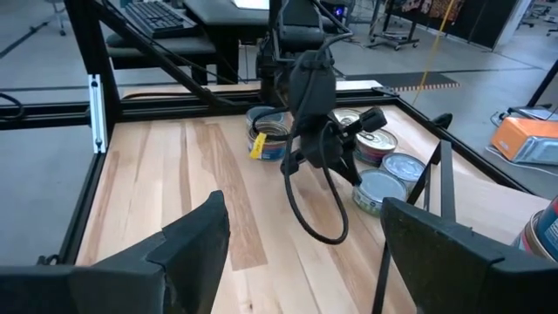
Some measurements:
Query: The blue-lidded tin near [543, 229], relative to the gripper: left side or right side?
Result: With respect to the fingers, the blue-lidded tin near [543, 229] is located on the right.
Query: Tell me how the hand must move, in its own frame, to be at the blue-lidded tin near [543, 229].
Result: Measured from the fingertips in gripper coordinates, the blue-lidded tin near [543, 229] lies 6.6 inches to the right, 2.3 inches down and 2.7 inches forward.
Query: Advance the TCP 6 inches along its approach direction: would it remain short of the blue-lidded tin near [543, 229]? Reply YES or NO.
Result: NO
